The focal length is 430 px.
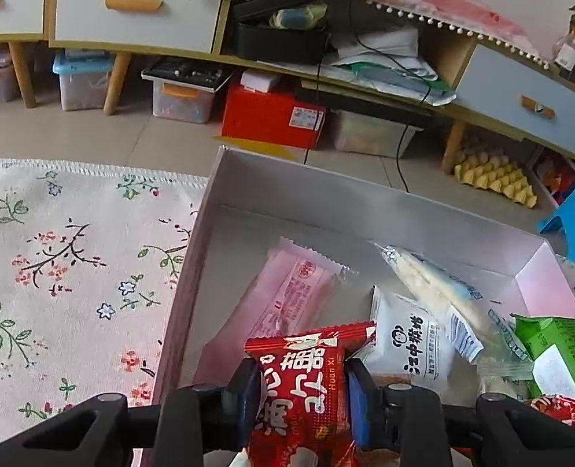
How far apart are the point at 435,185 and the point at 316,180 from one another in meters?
0.855

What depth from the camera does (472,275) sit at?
0.983 ft

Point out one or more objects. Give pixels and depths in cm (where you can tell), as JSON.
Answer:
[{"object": "pink wafer pack", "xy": [287, 293], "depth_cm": 20.2}, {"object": "white open box", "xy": [362, 200], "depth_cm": 27.5}, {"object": "red snack packet", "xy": [310, 408], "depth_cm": 12.9}, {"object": "white pack", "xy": [412, 345], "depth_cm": 21.4}, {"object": "clear cream-filled pack", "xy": [438, 293]}]

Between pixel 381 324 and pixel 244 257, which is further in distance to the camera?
pixel 244 257

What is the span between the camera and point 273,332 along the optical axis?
18.4 cm

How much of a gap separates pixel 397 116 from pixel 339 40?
22.3cm

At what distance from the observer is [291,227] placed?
0.281 metres

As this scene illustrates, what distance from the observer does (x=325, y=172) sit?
0.861 ft

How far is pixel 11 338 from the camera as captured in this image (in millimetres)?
174

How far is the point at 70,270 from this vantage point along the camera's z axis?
0.213 metres

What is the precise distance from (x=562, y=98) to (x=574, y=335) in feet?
3.244

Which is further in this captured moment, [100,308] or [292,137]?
[292,137]

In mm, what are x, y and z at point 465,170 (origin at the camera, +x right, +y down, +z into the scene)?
(478, -178, 1091)

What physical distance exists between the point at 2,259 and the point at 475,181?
1.129 meters

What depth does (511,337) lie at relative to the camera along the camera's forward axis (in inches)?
7.77

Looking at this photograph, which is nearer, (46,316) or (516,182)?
(46,316)

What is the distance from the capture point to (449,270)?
296mm

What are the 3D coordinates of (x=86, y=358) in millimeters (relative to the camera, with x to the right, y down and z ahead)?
(-95, 56, 180)
